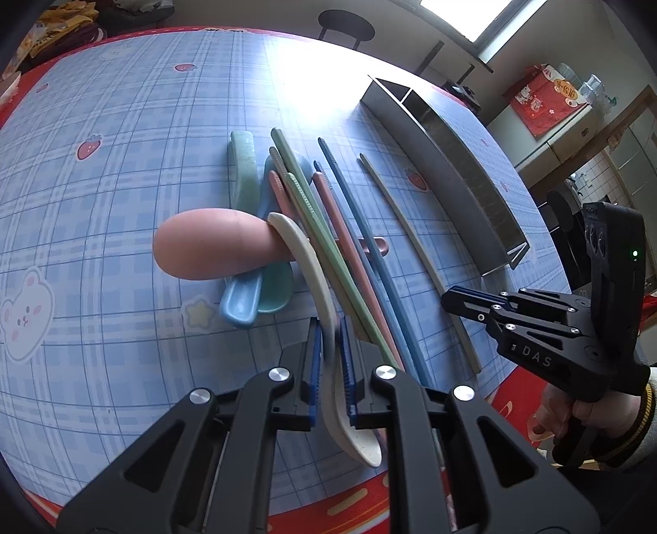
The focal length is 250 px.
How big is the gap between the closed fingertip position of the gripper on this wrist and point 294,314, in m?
0.025

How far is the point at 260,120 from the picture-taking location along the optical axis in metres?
0.200

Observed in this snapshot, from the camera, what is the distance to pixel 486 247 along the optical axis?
0.727 feet

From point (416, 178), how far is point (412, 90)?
176mm

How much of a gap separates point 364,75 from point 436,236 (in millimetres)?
332

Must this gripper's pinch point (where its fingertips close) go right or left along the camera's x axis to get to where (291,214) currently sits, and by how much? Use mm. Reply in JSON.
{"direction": "left", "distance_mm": 20}

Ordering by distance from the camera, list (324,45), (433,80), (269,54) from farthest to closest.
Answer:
(433,80) → (324,45) → (269,54)

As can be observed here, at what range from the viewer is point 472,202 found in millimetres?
218

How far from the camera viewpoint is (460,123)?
0.455m

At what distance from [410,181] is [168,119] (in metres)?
0.246

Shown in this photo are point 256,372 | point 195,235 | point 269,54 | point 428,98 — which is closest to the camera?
point 195,235

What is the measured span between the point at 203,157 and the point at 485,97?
7.061 ft

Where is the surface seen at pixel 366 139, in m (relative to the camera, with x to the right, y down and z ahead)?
(0.041, -0.136, 0.250)

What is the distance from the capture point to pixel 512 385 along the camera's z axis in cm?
20.0

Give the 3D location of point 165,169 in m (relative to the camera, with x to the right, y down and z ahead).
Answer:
(-0.116, -0.068, 0.145)

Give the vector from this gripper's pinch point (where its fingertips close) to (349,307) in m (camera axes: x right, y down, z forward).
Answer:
(0.011, -0.011, 0.005)

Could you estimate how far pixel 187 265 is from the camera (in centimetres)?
10.1

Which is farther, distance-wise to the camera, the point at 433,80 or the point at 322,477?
the point at 433,80

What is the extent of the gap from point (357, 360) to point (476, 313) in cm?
12.3

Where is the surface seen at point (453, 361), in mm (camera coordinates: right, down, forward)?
(103, 79, 178)

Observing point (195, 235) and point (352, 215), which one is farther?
point (352, 215)

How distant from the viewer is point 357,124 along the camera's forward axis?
25.8 cm

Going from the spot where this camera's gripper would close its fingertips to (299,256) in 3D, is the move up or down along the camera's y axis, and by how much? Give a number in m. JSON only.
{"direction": "up", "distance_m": 0.038}

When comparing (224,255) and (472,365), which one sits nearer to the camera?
(224,255)

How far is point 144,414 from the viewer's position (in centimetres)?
8.7

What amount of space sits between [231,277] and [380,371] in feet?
0.255

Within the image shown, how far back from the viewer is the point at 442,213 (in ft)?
0.821
